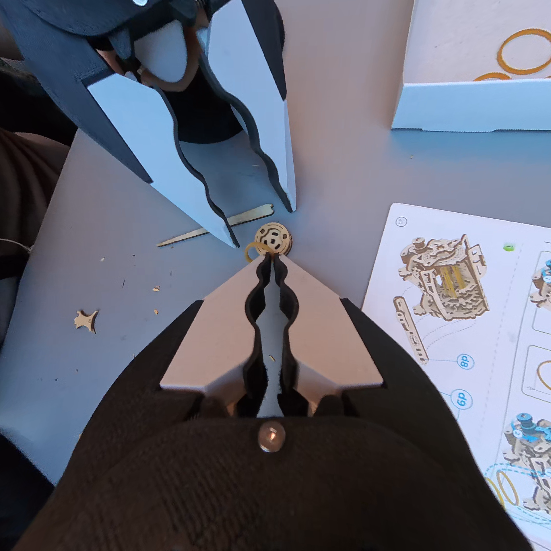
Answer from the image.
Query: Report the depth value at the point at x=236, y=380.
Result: 6.8 centimeters
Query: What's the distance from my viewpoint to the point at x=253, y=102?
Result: 11.4 centimeters
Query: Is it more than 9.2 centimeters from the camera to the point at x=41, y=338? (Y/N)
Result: Y
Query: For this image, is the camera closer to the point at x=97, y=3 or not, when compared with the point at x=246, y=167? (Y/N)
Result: Y
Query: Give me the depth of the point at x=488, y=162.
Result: 13.8 centimeters
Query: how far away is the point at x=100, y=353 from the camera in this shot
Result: 20.4 centimeters
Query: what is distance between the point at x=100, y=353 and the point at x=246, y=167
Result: 20.3 centimeters
